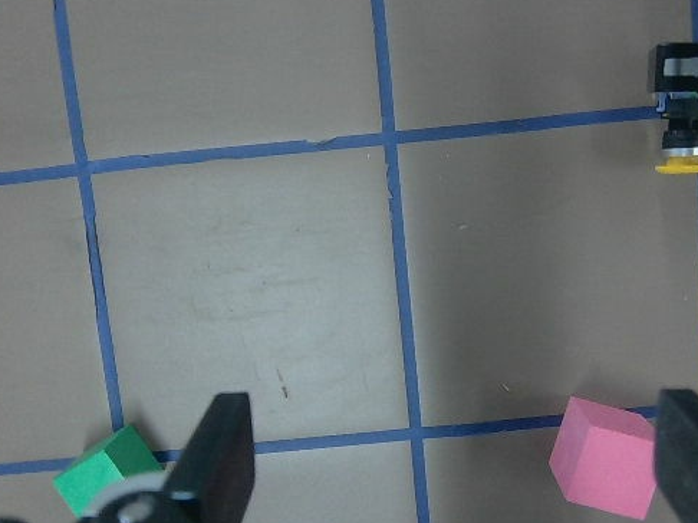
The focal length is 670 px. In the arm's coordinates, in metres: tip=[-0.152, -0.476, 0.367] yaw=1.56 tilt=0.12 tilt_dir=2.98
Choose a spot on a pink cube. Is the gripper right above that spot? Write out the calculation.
Pink cube: pixel (602, 450)
Going straight down, the gripper lands at: (423, 247)
Error right in the image ~ 0.122 m
Error up in the image ~ -0.139 m
Image right, in the arm's axes = (cos(yaw), sin(yaw)) = (cos(1.56), sin(1.56)) = (0.011, 1.000)
Image up, in the arm's axes = (-sin(yaw), cos(yaw)) = (-1.000, 0.011)
Move = error right * image right + error up * image up = 0.122 * (0.011, 1.000) + (-0.139) * (-1.000, 0.011) = (0.140, 0.120) m
Target = tip + move = (-0.152, -0.476) + (0.140, 0.120) = (-0.012, -0.356) m
Distance to move = sqrt(0.140**2 + 0.120**2) = 0.184 m
Lined up (within 0.02 m)? 0.184 >= 0.02, so no
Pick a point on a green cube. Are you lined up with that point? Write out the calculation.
Green cube: pixel (121, 457)
Going straight down, the gripper lands at: (423, 247)
Error right in the image ~ -0.230 m
Error up in the image ~ -0.151 m
Image right, in the arm's axes = (cos(yaw), sin(yaw)) = (cos(1.56), sin(1.56)) = (0.011, 1.000)
Image up, in the arm's axes = (-sin(yaw), cos(yaw)) = (-1.000, 0.011)
Move = error right * image right + error up * image up = -0.230 * (0.011, 1.000) + (-0.151) * (-1.000, 0.011) = (0.148, -0.232) m
Target = tip + move = (-0.152, -0.476) + (0.148, -0.232) = (-0.004, -0.708) m
Distance to move = sqrt(0.148**2 + (-0.232)**2) = 0.275 m
Lined up (within 0.02 m)? 0.275 >= 0.02, so no
